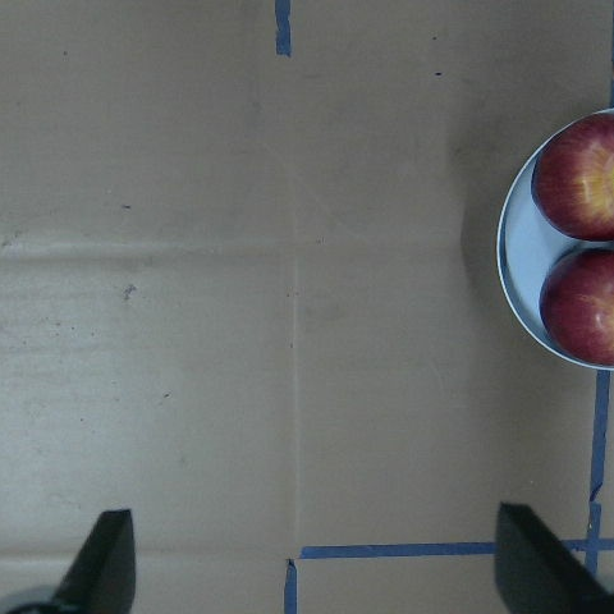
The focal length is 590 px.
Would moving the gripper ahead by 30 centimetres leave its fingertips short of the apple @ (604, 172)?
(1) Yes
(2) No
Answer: 2
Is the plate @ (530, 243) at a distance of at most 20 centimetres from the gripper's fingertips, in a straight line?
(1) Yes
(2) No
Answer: 2
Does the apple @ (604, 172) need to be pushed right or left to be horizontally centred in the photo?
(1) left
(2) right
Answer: 1
